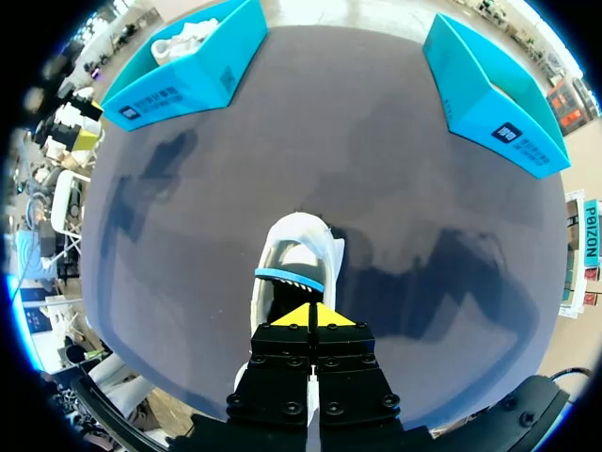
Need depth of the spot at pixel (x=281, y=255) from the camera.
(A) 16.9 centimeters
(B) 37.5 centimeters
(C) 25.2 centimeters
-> A
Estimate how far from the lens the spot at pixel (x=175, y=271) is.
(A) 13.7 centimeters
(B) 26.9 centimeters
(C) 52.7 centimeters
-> B
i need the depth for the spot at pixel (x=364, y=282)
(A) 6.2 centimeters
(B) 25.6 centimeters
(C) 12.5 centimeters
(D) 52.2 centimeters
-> B
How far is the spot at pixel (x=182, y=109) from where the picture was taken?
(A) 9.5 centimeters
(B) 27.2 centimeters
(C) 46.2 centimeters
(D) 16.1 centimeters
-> B
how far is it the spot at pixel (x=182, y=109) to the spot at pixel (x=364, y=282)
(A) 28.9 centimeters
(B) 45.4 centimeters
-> B
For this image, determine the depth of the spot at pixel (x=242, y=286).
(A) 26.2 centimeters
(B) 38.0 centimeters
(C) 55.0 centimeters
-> A
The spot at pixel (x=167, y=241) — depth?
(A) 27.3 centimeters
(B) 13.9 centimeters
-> A
